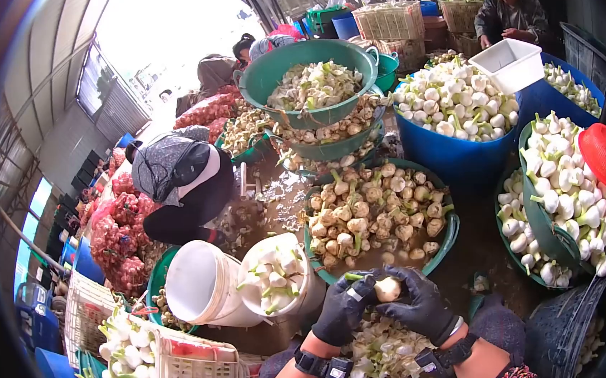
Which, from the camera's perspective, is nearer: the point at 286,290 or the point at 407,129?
the point at 286,290

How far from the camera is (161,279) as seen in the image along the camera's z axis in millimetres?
1039

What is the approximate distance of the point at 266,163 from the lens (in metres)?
1.494

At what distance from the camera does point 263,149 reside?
4.811 feet

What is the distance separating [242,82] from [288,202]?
0.678m

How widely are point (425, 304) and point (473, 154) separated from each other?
610 mm

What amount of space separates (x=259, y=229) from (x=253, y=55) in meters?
1.340

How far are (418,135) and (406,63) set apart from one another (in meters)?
1.413

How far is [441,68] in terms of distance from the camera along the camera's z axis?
73.5cm

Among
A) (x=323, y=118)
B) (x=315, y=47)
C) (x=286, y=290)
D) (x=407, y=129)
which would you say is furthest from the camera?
(x=315, y=47)

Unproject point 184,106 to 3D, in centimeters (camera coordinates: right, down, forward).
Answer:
(-150.2, -103.0, 233.2)

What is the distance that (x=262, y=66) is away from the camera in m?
0.888

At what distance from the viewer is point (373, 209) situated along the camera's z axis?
728 mm

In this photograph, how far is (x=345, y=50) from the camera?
2.808ft

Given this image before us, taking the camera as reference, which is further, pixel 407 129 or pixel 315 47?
pixel 315 47

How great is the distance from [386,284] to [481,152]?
63.6cm

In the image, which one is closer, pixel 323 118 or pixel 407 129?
pixel 323 118

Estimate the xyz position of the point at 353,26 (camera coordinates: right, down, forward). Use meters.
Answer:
(0.525, -1.863, 1.965)

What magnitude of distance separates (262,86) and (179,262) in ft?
2.749

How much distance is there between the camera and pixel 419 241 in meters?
0.655

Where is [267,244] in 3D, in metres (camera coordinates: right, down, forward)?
(-0.135, 0.206, 0.796)

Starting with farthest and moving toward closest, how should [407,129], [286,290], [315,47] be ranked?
[315,47]
[407,129]
[286,290]

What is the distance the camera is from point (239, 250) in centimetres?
111.1
